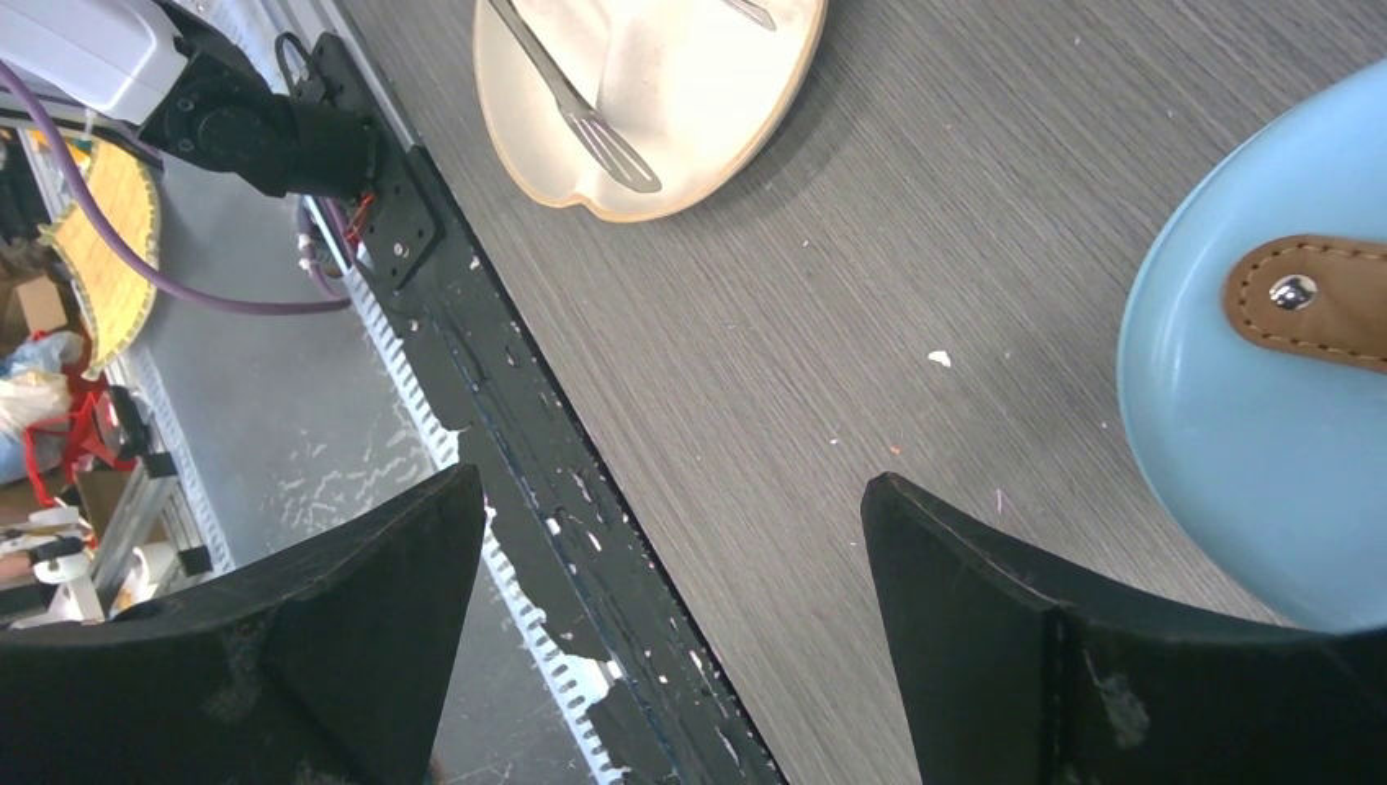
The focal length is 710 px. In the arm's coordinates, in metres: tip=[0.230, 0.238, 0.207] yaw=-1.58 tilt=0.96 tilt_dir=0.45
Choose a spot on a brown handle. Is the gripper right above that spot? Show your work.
Brown handle: at (1333, 306)
Where the gripper would land: (914, 423)
Error right in the image: about 0.110 m
Error up in the image: about 0.035 m
Image right, in the arm's axes = (cos(yaw), sin(yaw)) = (cos(-1.58), sin(-1.58)) = (-0.009, -1.000)
Image up, in the arm's axes = (-sin(yaw), cos(yaw)) = (1.000, -0.009)
Move = error right * image right + error up * image up = 0.110 * (-0.009, -1.000) + 0.035 * (1.000, -0.009) = (0.034, -0.110) m
Goal = tip + move = (0.230, 0.238) + (0.034, -0.110) = (0.264, 0.128) m
Length of the move = sqrt(0.034^2 + (-0.110)^2) = 0.115 m
Lined up (within 0.02 m)? 0.115 >= 0.02, so no
